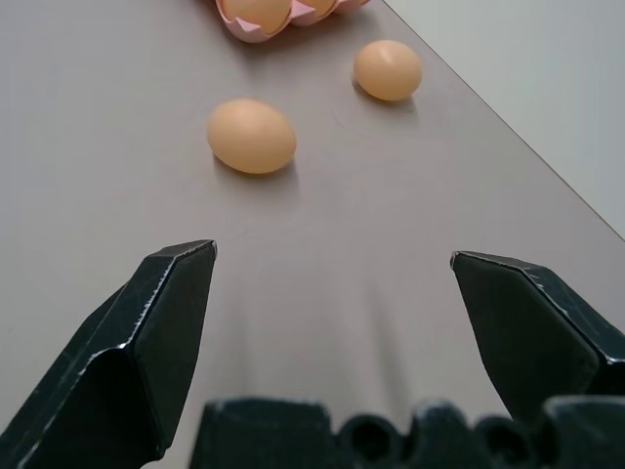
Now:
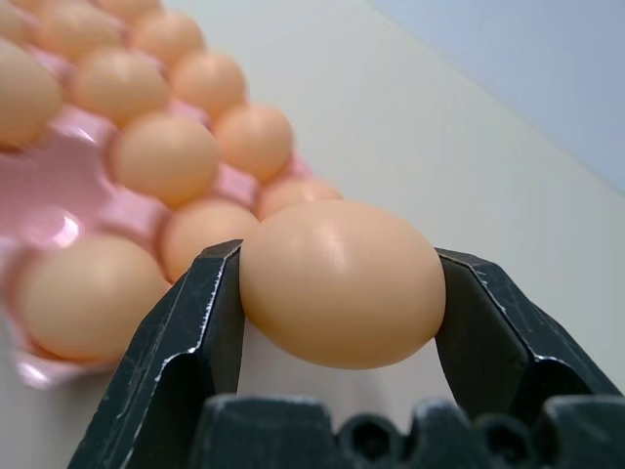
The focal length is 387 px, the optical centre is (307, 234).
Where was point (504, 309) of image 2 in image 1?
on the gripper
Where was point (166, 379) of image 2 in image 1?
on the gripper
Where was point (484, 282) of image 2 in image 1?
on the gripper
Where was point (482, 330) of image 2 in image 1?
on the gripper
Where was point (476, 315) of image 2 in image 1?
on the gripper
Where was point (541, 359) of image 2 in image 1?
on the gripper
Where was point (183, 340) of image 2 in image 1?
on the gripper
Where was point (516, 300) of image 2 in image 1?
on the gripper
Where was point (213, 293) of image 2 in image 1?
on the gripper
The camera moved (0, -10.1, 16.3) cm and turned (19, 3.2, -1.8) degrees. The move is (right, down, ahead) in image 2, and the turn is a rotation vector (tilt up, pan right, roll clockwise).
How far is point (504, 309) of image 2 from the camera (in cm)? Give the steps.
Match in image 1: it moves with the camera, so can't triangulate
Depth ≈ 6.6 cm
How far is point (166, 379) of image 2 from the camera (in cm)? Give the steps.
Match in image 1: it moves with the camera, so can't triangulate
Depth ≈ 5.8 cm
